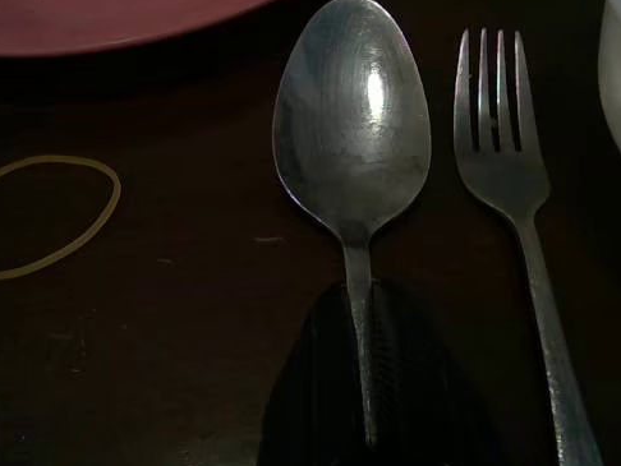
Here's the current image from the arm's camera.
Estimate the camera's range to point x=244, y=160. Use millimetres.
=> about 138 mm
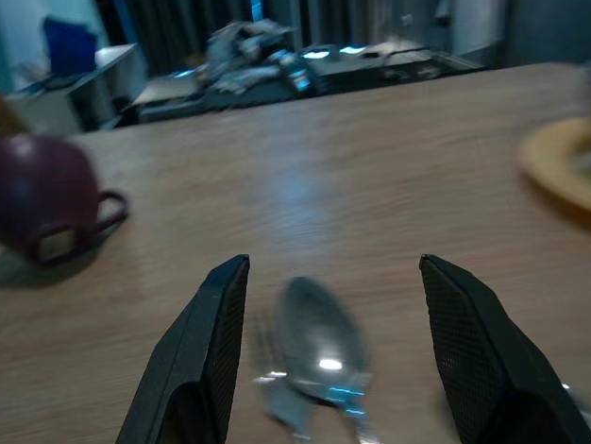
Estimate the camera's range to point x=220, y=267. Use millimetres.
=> about 95 mm
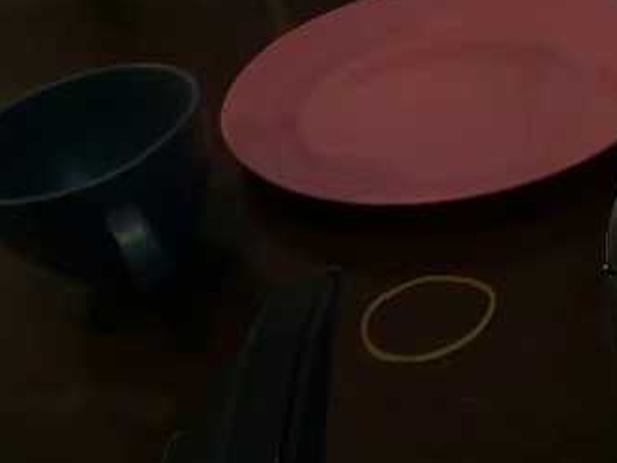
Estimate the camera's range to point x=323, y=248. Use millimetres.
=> about 300 mm
